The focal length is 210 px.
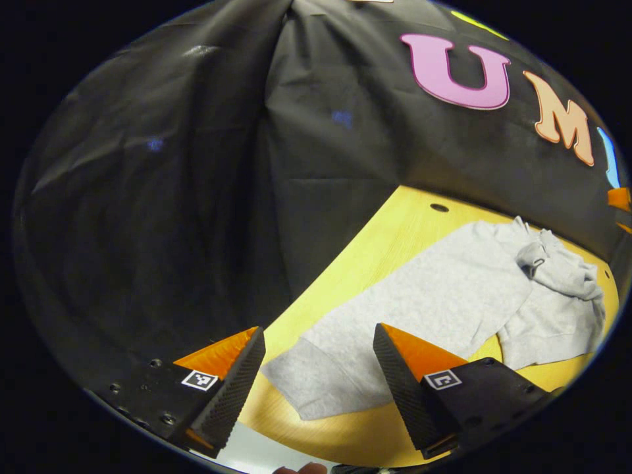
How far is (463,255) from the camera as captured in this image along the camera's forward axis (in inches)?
11.75

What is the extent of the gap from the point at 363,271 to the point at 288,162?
0.499 m

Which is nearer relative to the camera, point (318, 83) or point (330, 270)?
point (330, 270)

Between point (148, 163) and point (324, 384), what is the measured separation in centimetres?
41.9

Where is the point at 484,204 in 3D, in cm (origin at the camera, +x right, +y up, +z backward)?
(52.2, 11.7, -49.3)

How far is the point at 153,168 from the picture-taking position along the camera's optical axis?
0.857 ft

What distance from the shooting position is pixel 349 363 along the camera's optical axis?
0.159m

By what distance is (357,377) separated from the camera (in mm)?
145

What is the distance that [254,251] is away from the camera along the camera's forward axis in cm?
66.9

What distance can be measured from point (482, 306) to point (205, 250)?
1.813ft

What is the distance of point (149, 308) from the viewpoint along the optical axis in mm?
311

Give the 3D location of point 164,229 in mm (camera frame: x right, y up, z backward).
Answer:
(-290, 17, -327)

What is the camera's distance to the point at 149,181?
265 millimetres

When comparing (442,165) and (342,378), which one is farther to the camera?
(442,165)

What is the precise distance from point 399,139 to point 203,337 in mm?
872

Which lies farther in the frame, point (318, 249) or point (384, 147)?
point (318, 249)

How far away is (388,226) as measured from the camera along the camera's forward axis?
0.409 m

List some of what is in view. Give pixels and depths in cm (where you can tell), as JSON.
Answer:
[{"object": "garment", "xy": [557, 270]}, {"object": "yellow wooden counter", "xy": [399, 224], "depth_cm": 41.6}]
